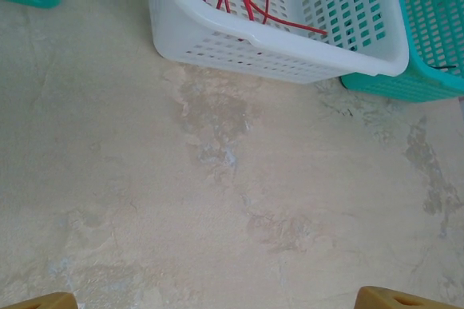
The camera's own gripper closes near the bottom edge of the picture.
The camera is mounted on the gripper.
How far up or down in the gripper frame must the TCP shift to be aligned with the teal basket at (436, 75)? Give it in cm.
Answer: 3.7 centimetres up
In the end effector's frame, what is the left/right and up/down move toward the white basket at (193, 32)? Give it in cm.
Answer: 1.4 centimetres to the left / 7.6 centimetres up
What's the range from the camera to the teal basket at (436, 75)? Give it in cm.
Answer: approx. 33.0 centimetres
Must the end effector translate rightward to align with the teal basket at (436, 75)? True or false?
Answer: true
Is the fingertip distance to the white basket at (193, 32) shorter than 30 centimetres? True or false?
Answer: true
